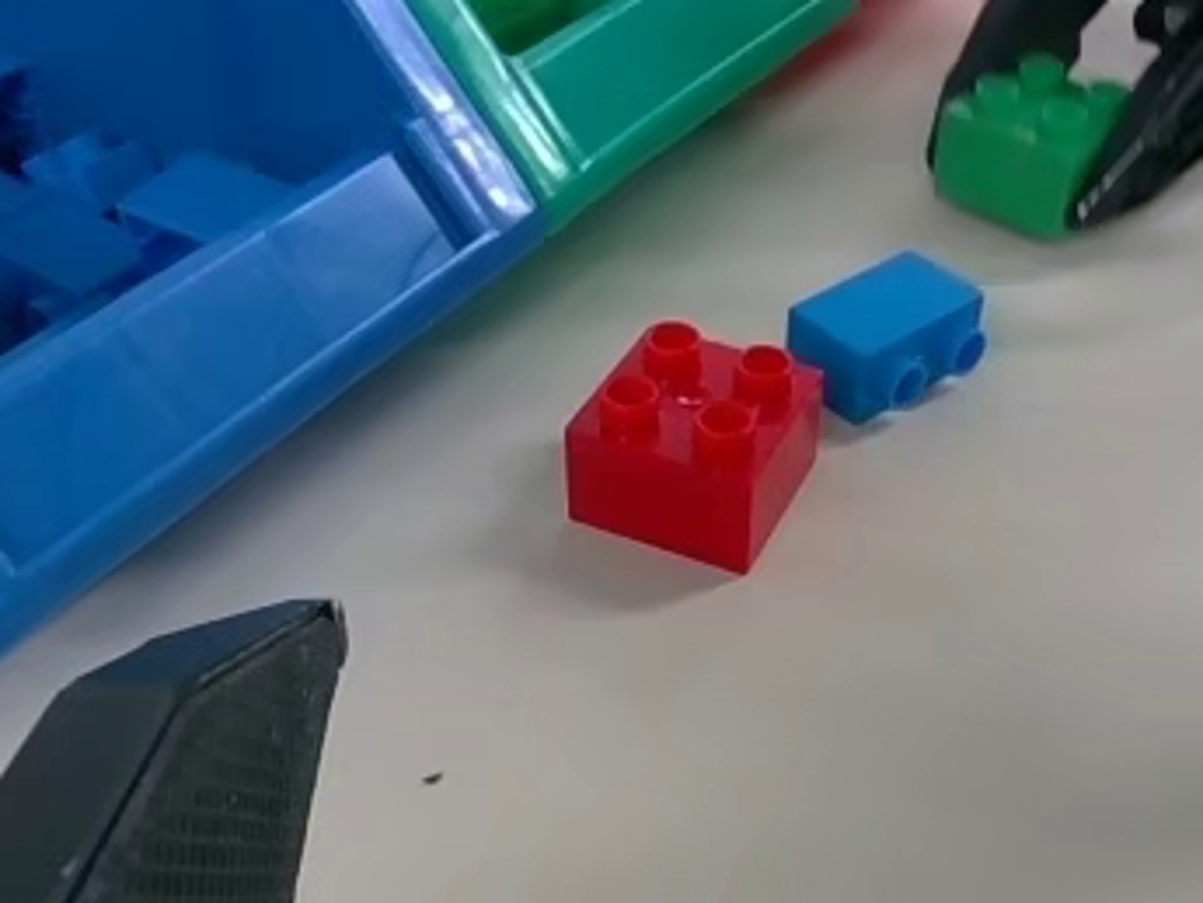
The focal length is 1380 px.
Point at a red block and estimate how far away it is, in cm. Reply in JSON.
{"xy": [692, 451], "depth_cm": 21.2}
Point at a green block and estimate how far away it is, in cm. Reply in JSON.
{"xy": [1026, 137], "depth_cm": 28.2}
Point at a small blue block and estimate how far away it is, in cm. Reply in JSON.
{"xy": [894, 329], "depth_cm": 23.9}
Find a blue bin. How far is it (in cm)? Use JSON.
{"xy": [40, 155], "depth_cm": 26.9}
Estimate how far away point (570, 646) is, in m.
0.207
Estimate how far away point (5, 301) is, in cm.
25.2
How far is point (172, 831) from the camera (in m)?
0.070
